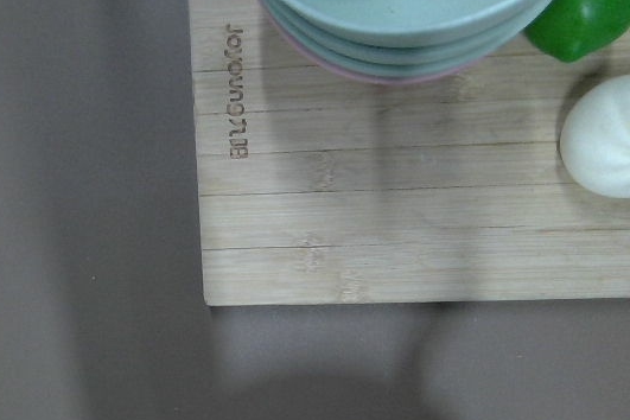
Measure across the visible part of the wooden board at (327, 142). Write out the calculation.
Real size ≈ 19.4 cm
Opposite edges: (196, 142), (555, 142)
Apparent size = 555 - 196 = 359 px
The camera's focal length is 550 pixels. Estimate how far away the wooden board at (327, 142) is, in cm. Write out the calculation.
Distance = focal length × real size / apparent size = 550 × 19.4 / 359 = 29.7 cm
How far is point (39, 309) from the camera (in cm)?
34.2
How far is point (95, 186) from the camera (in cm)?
32.7
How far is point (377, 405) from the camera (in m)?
0.336
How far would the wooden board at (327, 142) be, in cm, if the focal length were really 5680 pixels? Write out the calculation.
Distance = focal length × real size / apparent size = 5680 × 19.4 / 359 = 306.9 cm
